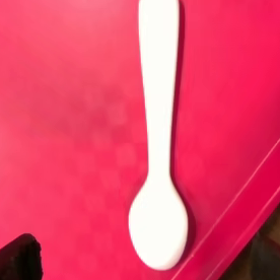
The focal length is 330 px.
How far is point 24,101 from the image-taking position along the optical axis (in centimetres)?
20.9

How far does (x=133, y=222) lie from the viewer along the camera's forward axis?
0.190m

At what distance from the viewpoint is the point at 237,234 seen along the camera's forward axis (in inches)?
6.73

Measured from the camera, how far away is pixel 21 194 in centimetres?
21.6

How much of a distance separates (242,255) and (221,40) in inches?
4.68

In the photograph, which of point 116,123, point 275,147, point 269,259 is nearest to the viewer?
point 269,259

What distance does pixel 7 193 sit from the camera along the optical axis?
0.219 m

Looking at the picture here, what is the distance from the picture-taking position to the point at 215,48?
17.6cm

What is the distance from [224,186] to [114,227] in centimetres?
7.1

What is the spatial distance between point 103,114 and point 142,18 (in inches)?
2.31

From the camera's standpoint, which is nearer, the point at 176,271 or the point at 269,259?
the point at 269,259

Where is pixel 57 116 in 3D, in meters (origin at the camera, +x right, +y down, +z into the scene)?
(-0.051, -0.015, 0.204)

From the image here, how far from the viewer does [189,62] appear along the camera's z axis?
0.181 meters

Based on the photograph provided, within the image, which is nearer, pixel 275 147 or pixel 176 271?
pixel 275 147

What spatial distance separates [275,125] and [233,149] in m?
0.025

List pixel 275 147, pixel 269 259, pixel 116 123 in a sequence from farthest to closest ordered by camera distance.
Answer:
pixel 116 123 > pixel 275 147 > pixel 269 259

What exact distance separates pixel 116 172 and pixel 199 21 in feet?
0.321

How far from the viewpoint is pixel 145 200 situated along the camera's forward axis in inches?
7.36

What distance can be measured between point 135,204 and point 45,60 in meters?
0.103

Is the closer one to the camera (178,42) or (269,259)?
(269,259)

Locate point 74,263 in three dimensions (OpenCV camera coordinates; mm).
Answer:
(-41, 78, 211)

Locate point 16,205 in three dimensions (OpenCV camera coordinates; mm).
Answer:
(-81, 43, 218)

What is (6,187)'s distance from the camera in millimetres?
218
